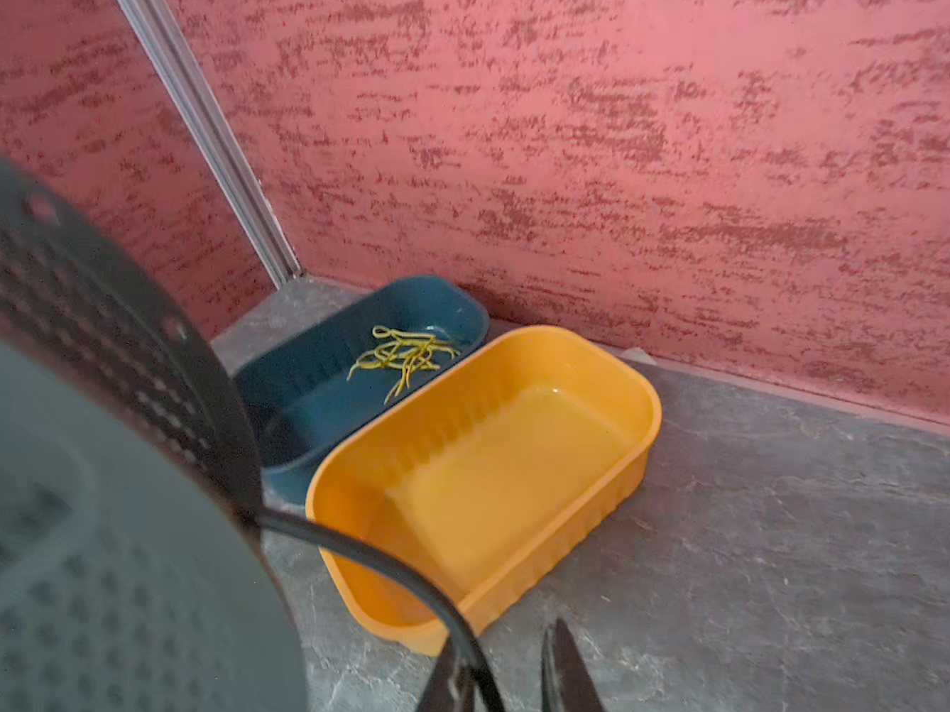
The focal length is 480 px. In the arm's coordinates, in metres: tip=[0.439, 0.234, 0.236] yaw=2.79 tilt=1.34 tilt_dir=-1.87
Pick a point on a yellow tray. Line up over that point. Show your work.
Yellow tray: at (478, 480)
Going straight down, the gripper lands: below the image
Gap right in the image ≈ -0.059 m
Gap up in the image ≈ 0.212 m
Image right, in the arm's axes = (cos(yaw), sin(yaw)) = (cos(2.79), sin(2.79)) = (-0.939, 0.344)
Image up, in the arm's axes = (-sin(yaw), cos(yaw)) = (-0.344, -0.939)
Move = gap right × image right + gap up × image up = -0.059 × (-0.939, 0.344) + 0.212 × (-0.344, -0.939) = (-0.018, -0.219) m
New position = tip + move = (0.439, 0.234) + (-0.018, -0.219) = (0.421, 0.015) m
Distance to move = √((-0.018)² + (-0.219)²) = 0.220 m
Lined up before moving (within 0.02 m)? 0.220 ≥ 0.02, so no
